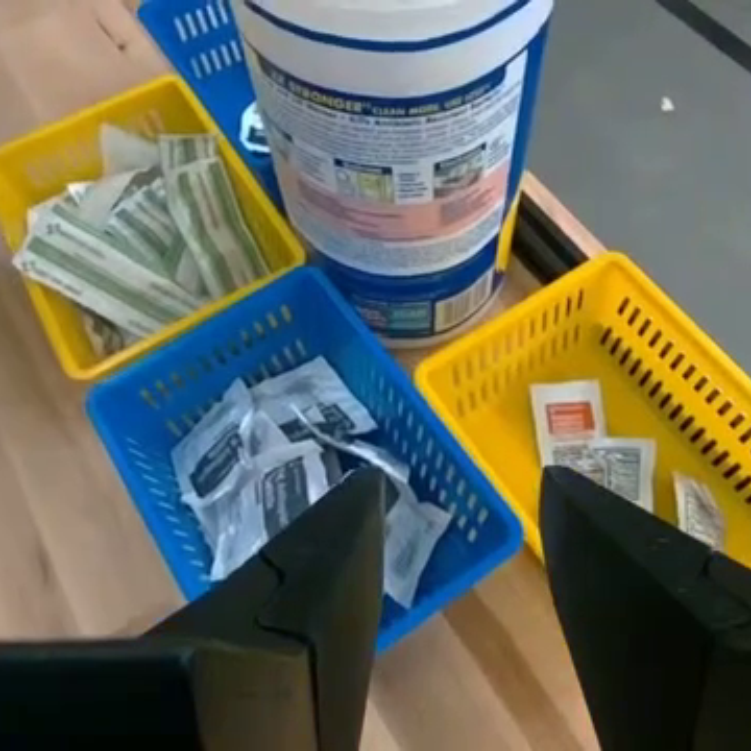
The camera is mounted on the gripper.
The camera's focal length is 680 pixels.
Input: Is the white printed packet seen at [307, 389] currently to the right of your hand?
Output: no
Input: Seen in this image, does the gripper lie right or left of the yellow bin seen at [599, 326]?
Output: left
